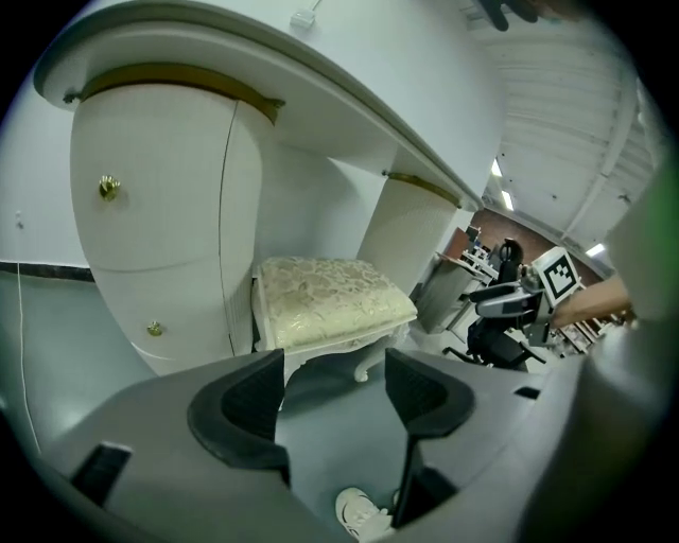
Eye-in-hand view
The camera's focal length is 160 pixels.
| stool pixel | x=329, y=299 |
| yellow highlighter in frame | no |
